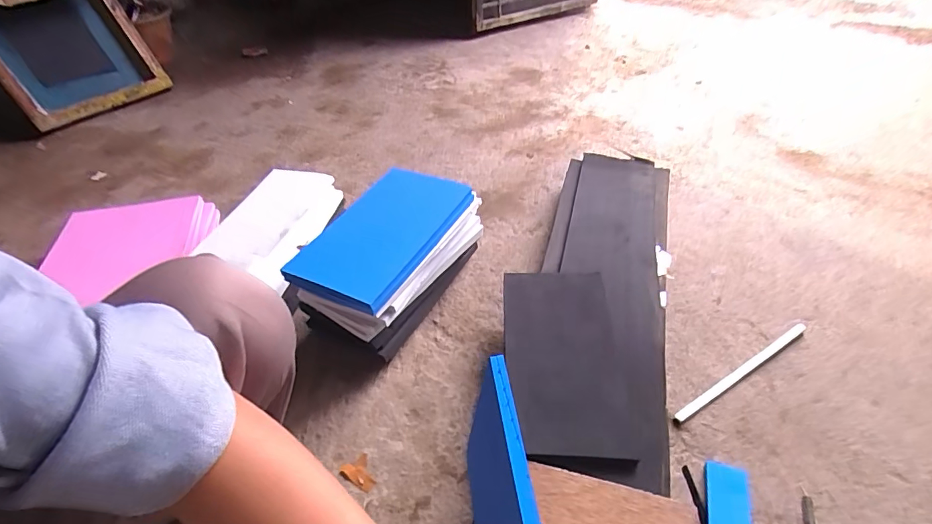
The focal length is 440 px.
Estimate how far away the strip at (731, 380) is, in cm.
65.1
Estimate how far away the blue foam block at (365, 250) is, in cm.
66.4
